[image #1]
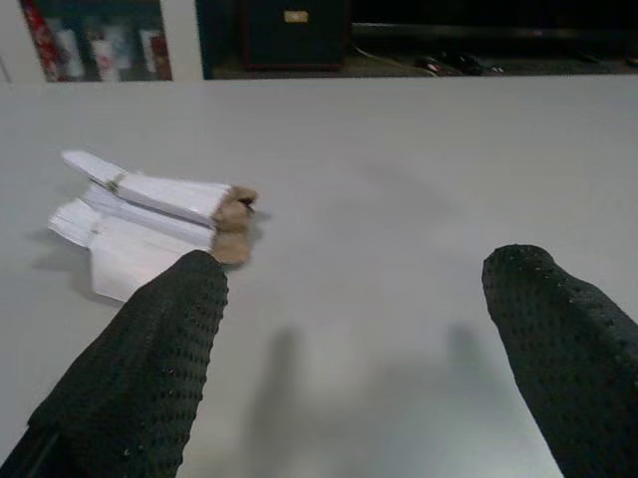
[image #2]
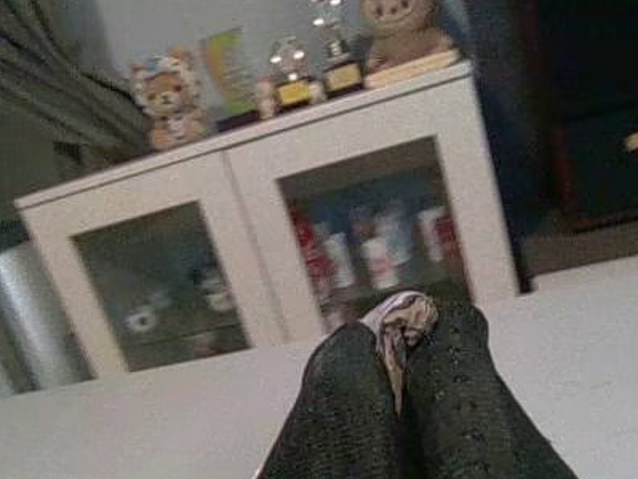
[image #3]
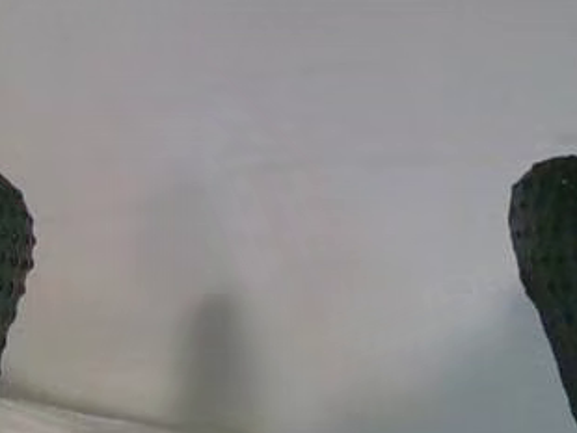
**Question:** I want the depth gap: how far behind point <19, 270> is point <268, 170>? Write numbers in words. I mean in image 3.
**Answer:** sixteen centimetres

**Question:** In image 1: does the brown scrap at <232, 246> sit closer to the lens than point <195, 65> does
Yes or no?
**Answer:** yes

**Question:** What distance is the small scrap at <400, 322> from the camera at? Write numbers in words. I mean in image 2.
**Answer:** nine centimetres

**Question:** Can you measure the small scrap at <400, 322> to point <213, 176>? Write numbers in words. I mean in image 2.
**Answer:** ninety-four centimetres

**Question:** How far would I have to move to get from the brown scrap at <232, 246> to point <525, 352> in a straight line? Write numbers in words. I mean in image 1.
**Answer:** nineteen centimetres

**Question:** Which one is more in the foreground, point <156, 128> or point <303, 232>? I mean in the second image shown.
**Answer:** point <303, 232>

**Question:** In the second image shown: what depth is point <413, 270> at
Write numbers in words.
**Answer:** one hundred five centimetres

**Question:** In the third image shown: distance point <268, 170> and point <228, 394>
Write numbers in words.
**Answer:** eight centimetres

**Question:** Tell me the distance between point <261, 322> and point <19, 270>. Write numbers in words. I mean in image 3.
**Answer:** twelve centimetres

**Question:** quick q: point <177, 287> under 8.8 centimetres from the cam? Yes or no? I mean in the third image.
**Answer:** no

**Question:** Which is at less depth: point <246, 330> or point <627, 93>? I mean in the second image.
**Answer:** point <627, 93>

